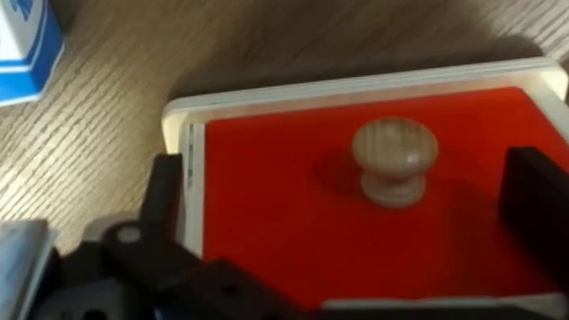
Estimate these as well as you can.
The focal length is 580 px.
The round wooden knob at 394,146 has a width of 0.022 m.
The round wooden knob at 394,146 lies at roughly 0.162 m from the camera.
